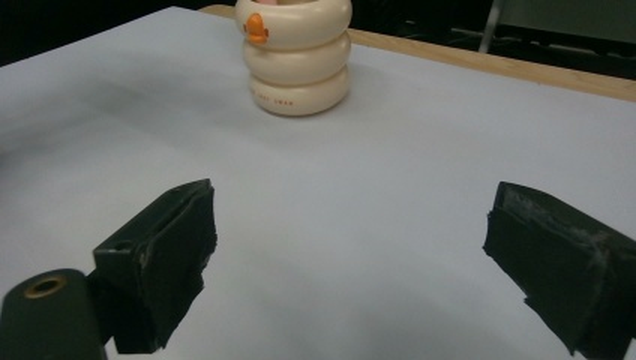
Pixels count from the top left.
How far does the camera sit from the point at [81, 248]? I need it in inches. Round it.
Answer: The point at [81, 248] sits about 8 inches away.
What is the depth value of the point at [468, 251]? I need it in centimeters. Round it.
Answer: Close to 20 centimeters.
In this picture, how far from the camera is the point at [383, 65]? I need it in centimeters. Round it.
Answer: 39 centimeters from the camera.
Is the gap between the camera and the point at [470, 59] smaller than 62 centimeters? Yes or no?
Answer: Yes
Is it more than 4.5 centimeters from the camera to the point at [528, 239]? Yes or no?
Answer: Yes
